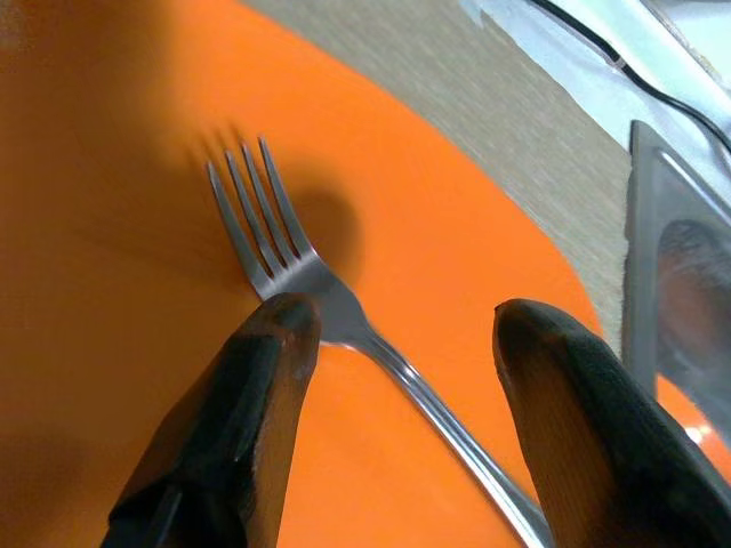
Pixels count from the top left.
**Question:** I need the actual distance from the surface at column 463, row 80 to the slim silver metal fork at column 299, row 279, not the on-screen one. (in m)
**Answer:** Straight line: 0.175 m.

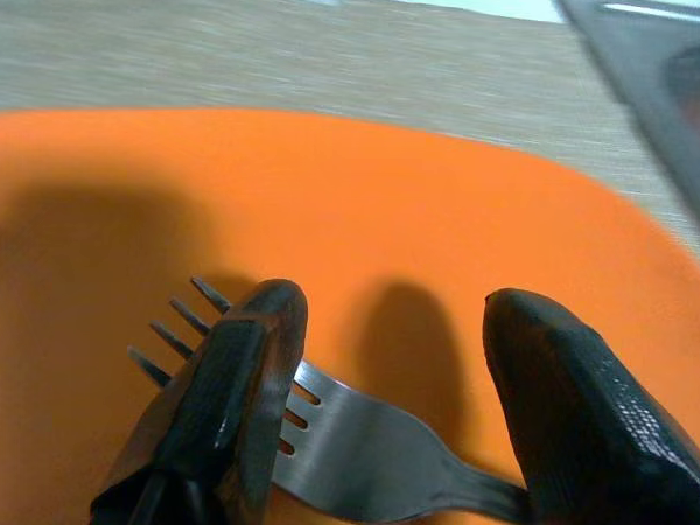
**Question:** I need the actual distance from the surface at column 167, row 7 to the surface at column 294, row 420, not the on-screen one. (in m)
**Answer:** Straight line: 0.235 m.

